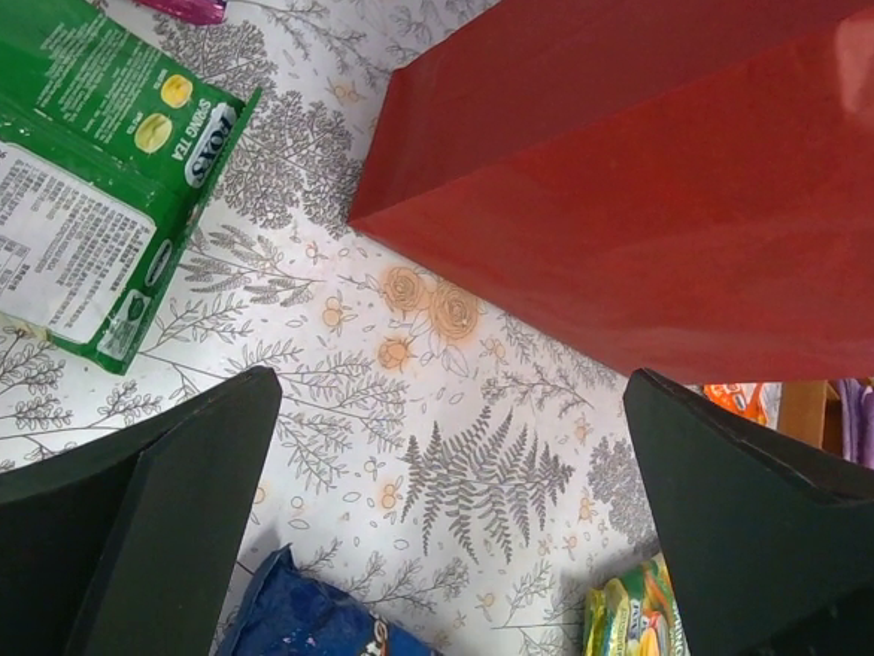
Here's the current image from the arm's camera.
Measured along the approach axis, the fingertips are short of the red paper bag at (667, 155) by 87 millimetres.
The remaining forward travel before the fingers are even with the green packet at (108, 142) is 115 millimetres.
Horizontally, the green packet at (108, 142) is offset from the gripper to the left.
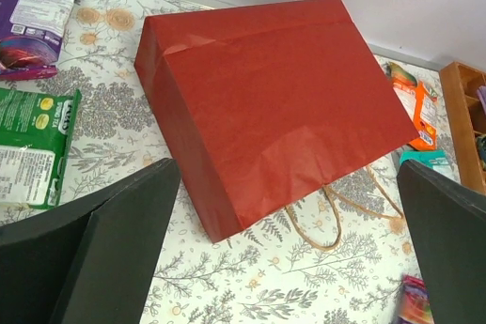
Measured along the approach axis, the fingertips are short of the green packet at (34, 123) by 171 millimetres.
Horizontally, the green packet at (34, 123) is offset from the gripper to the left.
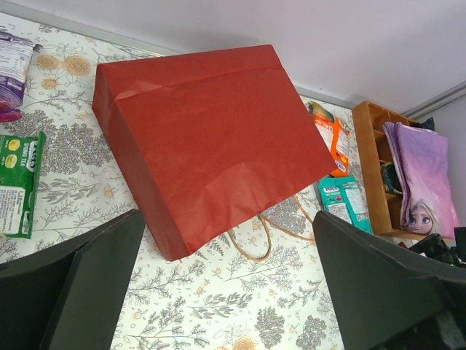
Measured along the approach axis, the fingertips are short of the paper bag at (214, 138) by 208 millimetres.
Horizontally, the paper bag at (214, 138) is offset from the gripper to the left.
